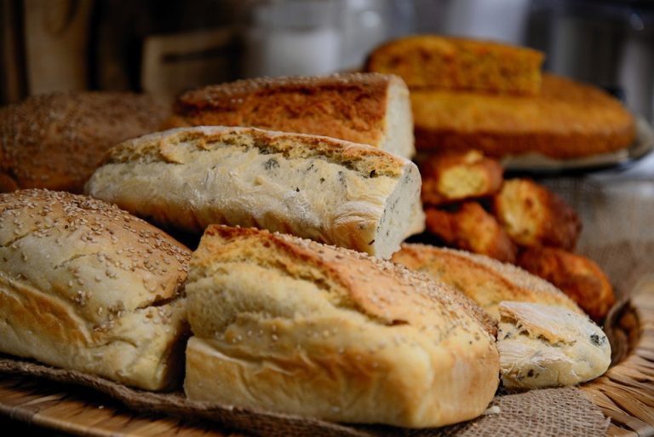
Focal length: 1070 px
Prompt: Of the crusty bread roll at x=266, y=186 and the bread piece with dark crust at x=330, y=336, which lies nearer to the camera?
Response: the bread piece with dark crust

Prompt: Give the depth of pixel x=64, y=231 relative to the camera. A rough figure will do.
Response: roughly 678 millimeters

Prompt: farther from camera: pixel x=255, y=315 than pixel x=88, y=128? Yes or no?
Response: no

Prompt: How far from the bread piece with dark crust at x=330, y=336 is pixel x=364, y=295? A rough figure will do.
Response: roughly 30 millimeters

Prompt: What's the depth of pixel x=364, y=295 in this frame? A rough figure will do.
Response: roughly 599 millimeters

